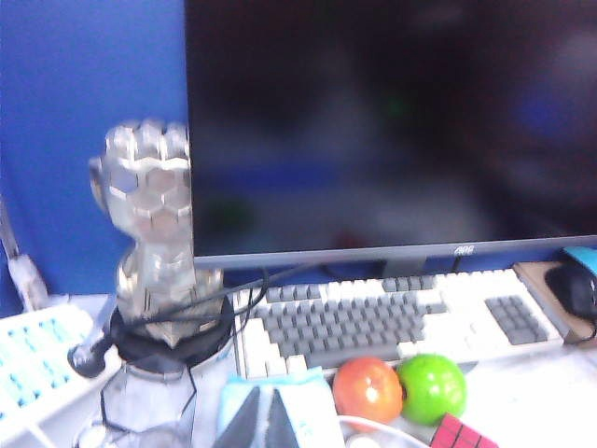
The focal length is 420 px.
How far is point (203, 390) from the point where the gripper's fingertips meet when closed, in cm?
43.6

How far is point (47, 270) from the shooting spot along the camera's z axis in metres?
0.553

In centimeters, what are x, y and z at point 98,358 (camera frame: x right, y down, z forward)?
(-20.5, 13.2, 41.9)

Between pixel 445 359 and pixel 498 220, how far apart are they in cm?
16.5

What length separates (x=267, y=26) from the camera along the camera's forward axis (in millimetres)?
302

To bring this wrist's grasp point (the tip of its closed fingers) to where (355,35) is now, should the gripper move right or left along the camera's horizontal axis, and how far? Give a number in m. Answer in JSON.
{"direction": "right", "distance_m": 0.046}

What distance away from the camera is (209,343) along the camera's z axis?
0.511 m

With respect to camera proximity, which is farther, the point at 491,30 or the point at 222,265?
the point at 222,265

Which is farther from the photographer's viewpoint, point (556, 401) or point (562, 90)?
point (556, 401)

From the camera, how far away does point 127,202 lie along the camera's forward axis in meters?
0.413

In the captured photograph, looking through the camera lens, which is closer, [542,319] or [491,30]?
[491,30]

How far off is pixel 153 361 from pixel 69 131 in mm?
258

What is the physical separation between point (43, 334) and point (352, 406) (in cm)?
31.4

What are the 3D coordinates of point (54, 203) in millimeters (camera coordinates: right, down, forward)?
(-296, -25, 499)

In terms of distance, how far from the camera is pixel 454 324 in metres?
0.567

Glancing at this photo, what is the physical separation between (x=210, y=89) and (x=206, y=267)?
0.177m

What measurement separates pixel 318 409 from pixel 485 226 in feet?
0.875

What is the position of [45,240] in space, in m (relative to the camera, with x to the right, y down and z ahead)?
(-0.323, 0.019, 0.526)

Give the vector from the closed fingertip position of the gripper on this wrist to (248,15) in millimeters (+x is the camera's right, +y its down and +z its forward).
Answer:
(-31, -183, 201)

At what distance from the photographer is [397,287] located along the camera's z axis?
599 millimetres

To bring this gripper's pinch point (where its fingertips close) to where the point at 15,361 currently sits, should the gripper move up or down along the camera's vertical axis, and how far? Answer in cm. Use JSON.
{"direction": "down", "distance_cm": 8.0}

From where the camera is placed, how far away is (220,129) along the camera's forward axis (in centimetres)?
33.7

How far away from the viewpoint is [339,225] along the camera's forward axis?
42.3 cm

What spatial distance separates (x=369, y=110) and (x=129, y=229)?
0.868ft

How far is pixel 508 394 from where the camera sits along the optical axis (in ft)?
1.720

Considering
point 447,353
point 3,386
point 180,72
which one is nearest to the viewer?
point 3,386

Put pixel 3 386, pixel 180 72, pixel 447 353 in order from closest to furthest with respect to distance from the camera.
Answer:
pixel 3 386
pixel 180 72
pixel 447 353
